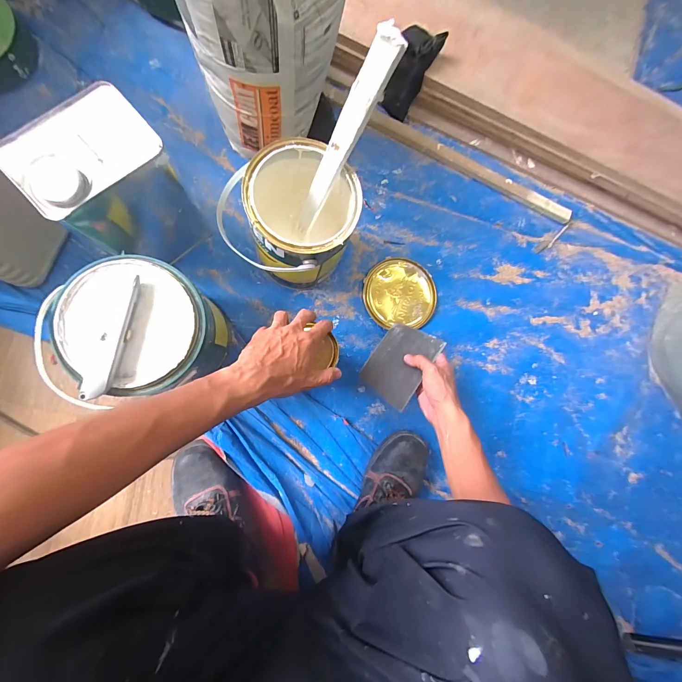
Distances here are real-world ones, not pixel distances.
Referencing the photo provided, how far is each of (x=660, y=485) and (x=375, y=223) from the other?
897 mm

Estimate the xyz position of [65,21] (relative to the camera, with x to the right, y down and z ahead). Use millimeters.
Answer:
(-513, -596, 584)

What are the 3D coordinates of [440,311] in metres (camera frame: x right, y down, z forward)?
(0.210, -0.062, 0.662)

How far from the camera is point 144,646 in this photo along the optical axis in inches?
7.49

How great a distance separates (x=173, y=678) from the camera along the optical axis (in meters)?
0.197

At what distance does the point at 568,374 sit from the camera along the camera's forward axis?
0.709 m

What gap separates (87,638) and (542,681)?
229mm

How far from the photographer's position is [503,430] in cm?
66.6

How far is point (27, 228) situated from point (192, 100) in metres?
0.383

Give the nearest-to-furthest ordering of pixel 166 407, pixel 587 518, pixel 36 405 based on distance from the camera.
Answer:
pixel 166 407 → pixel 36 405 → pixel 587 518

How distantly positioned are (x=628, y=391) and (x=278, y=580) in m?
0.851

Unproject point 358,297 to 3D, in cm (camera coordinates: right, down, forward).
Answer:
(3.6, -8.9, 63.4)

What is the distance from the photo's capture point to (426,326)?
0.652 meters

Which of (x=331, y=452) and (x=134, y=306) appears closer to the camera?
(x=134, y=306)

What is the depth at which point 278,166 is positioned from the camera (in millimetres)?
476

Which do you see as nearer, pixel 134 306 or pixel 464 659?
pixel 464 659

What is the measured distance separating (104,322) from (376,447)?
48.7 cm

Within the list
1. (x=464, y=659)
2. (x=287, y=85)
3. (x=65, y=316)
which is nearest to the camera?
(x=464, y=659)

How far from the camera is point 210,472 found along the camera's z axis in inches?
20.37

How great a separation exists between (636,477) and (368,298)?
0.746 m

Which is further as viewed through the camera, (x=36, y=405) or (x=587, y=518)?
(x=587, y=518)

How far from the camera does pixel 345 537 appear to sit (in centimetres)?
44.2

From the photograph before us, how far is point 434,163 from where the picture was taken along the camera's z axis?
68.0 centimetres
